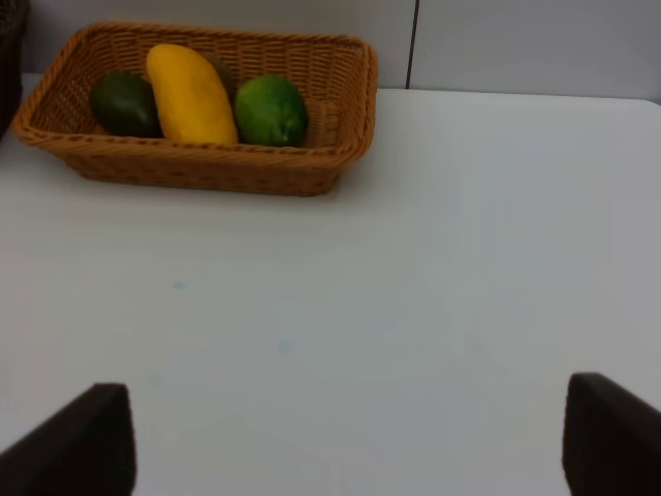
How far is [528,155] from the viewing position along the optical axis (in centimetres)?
58.7

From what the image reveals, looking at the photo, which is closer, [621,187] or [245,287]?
[245,287]

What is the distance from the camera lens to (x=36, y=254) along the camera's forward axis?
49.3cm

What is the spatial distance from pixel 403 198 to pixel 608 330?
0.637ft

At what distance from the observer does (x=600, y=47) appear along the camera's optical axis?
0.614 meters

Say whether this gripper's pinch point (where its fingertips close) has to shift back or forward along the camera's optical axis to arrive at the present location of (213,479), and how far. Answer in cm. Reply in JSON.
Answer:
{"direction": "forward", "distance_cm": 24.9}

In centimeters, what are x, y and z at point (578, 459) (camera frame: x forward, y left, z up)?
(12.2, -4.9, -4.0)

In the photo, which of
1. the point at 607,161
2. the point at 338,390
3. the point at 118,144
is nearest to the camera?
the point at 338,390

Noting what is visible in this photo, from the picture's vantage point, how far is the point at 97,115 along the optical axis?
54.8 centimetres

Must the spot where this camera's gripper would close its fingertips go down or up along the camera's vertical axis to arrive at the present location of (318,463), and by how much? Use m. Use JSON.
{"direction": "down", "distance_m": 0.097}

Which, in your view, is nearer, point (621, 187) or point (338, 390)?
point (338, 390)

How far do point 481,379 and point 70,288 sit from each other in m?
0.306

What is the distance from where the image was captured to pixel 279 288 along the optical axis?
472 millimetres

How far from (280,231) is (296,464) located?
201 millimetres

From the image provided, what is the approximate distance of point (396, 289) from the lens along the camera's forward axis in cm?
47.3

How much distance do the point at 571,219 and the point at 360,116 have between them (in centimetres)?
19.7

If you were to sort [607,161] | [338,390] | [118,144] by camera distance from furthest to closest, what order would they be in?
1. [607,161]
2. [118,144]
3. [338,390]

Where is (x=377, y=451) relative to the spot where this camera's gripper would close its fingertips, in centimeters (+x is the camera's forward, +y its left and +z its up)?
(26.4, -2.5, -9.1)

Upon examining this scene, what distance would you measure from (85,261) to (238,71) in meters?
0.246

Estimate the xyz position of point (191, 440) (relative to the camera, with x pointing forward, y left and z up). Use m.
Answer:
(0.386, 0.084, -0.116)

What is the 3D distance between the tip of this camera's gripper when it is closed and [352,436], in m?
0.283

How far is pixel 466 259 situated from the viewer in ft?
1.625

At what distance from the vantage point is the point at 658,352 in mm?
436

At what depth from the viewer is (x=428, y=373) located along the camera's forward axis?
0.422 m

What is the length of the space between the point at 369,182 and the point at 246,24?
20.9 cm

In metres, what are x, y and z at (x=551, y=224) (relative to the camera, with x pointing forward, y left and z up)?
(0.523, -0.186, 0.023)
